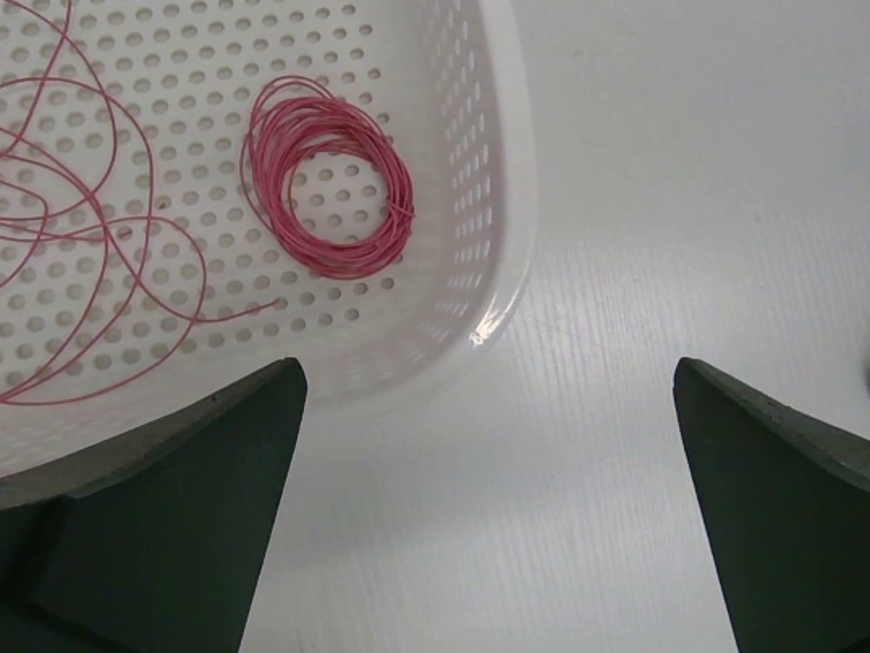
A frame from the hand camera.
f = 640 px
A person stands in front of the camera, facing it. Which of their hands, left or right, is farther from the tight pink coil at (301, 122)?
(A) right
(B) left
(B)
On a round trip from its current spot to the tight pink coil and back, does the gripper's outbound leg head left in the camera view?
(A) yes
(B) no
(A)
